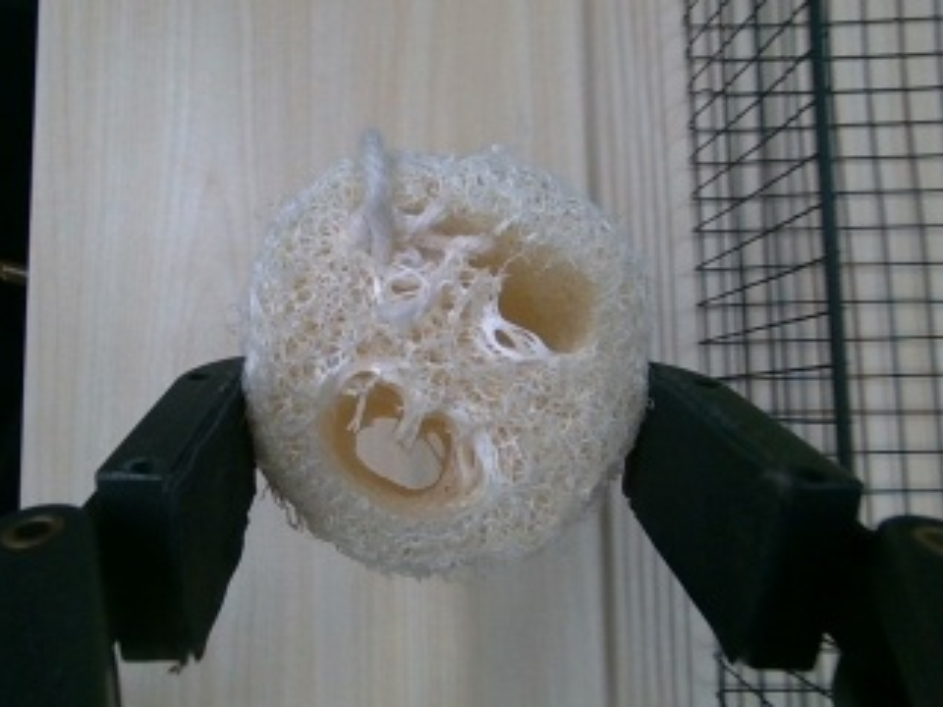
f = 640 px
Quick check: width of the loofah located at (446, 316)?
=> 5.4 cm
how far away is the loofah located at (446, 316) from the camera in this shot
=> 8.4 cm
